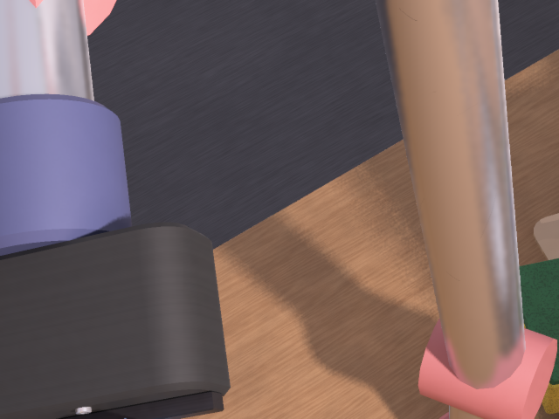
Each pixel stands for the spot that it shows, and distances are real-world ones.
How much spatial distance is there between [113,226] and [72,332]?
3.9 cm

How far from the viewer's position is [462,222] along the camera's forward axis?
22.78 inches

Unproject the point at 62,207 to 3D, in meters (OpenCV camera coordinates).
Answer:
(-0.068, -0.001, 0.413)

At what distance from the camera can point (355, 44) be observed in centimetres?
245.4

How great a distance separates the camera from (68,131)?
0.421m

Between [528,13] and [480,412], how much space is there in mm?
1826

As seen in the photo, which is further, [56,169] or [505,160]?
[505,160]

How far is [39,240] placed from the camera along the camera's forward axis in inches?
16.15

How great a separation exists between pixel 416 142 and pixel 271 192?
1.676 m

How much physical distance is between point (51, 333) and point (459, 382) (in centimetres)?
38.4

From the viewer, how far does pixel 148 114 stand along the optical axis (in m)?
2.368

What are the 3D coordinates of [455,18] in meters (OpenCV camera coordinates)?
(0.062, -0.067, 0.460)

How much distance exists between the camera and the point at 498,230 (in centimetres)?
59.5

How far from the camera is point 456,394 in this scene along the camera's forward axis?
0.749 meters

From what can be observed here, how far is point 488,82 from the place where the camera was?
1.646 feet

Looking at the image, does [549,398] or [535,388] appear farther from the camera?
[549,398]

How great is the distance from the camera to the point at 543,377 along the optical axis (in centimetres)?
75.8

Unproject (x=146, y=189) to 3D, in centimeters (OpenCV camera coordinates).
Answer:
(-22.8, -3.4, 223.8)

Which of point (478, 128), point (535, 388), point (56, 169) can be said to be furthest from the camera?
point (535, 388)

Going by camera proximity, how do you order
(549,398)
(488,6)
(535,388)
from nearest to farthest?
(488,6) < (535,388) < (549,398)

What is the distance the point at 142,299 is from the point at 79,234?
0.108ft

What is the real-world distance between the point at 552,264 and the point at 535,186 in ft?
0.412

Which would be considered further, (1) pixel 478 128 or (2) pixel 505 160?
(2) pixel 505 160
